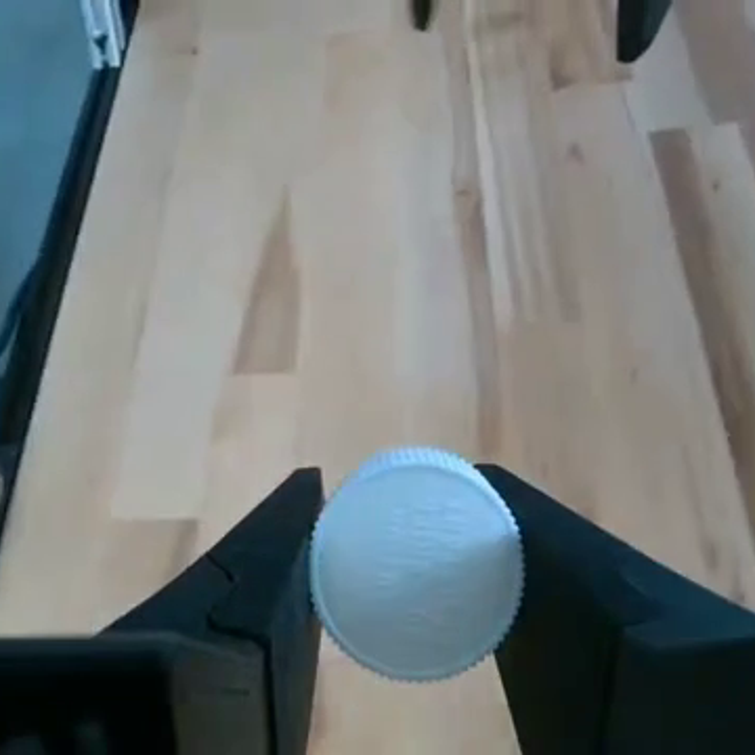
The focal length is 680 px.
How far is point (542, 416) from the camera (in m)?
0.29
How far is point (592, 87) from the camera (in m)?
0.37
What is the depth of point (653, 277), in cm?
31.2
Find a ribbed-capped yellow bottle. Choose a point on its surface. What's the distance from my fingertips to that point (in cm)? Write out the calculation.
Where the fingertips would meet: pixel (404, 493), depth ≈ 10.9 cm
Ribbed-capped yellow bottle: pixel (414, 565), depth ≈ 8.0 cm
Forward = object depth - fingertip depth = 8.0 - 10.9 = -2.9 cm
Right of the fingertips ≈ -0.2 cm
Down from the fingertips ≈ 0.4 cm
Distance = √(forward² + right² + down²) = √((-2.9)² + (-0.2)² + 0.4²) = 2.9 cm
